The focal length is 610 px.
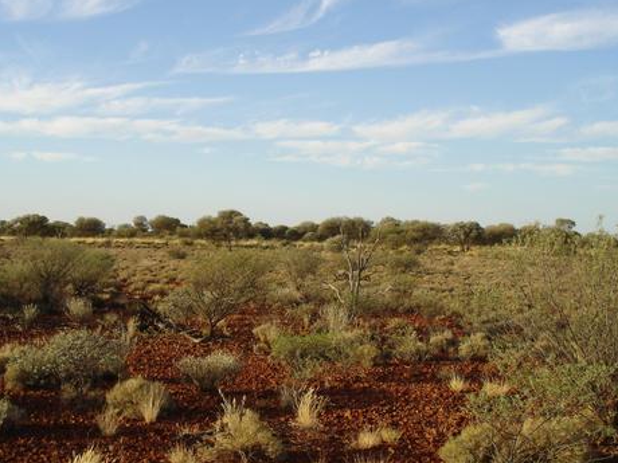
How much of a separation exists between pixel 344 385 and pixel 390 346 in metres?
3.06

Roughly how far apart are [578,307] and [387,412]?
296cm

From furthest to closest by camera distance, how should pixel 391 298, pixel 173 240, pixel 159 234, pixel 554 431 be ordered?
pixel 159 234, pixel 173 240, pixel 391 298, pixel 554 431

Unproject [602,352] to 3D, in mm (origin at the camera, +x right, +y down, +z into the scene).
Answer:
(3706, 1532, 7790)

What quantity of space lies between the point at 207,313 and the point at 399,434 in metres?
7.79

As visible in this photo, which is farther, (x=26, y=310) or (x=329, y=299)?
(x=329, y=299)

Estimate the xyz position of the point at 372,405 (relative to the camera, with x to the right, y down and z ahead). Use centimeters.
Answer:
(95, 261, 911)

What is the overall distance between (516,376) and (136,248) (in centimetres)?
4300

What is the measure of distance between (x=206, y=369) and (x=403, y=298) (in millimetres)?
11081

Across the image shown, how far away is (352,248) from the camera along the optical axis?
37.2 m

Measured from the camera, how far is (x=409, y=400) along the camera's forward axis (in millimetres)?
9439

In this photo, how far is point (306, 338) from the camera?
1169 centimetres

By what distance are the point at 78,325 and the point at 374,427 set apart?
9.42 metres

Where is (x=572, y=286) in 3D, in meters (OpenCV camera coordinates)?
(3.40, 0.71, 7.96)

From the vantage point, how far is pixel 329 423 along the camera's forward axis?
323 inches

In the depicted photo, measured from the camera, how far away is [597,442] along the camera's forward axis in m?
7.36

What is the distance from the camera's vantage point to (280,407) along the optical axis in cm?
884

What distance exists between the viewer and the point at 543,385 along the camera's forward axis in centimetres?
676

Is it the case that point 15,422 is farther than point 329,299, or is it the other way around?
point 329,299

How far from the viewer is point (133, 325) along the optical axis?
1407cm

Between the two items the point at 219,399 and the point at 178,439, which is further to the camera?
the point at 219,399

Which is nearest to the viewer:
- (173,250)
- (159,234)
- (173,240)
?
(173,250)

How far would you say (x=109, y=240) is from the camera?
6159cm
